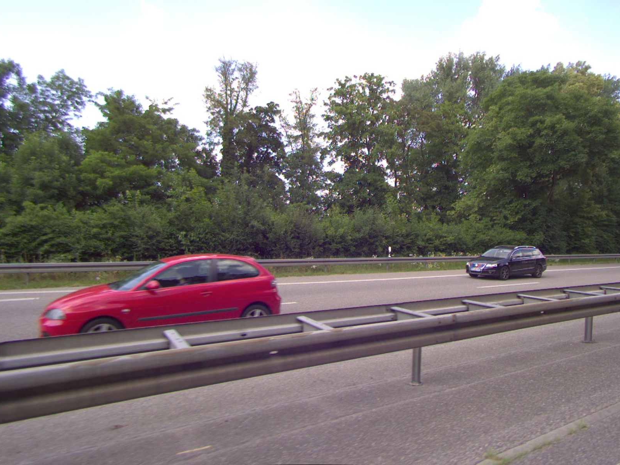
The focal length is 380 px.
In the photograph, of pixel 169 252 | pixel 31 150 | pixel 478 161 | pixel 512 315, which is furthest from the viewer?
pixel 478 161

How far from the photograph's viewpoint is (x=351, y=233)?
21.8 metres

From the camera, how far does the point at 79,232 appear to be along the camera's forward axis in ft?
51.0

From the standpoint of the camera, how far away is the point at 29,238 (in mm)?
14741

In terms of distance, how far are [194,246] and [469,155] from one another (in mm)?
25656

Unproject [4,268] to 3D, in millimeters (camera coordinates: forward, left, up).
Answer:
(12815, 10173, -1164)

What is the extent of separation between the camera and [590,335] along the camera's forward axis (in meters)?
6.39

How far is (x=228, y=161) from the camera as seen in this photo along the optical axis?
4180 cm

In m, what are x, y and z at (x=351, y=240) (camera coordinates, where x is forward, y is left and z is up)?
(21.49, -2.33, -0.44)

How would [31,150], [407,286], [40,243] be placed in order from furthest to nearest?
[31,150], [40,243], [407,286]

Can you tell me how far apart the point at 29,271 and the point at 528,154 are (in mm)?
32553

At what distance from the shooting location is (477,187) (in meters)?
32.4

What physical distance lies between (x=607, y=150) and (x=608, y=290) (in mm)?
29196

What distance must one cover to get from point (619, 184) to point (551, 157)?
15.5 metres

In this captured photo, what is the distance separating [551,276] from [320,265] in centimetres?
1512

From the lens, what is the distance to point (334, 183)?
43325mm

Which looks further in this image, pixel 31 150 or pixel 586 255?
pixel 586 255

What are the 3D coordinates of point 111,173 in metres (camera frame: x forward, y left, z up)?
(27.83, 14.39, 4.11)

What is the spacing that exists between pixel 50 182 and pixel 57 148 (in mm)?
4952

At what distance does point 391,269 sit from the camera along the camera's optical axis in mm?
19917

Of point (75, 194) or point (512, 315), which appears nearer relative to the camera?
point (512, 315)

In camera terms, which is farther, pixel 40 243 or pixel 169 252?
pixel 169 252

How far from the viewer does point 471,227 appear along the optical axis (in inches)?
1099
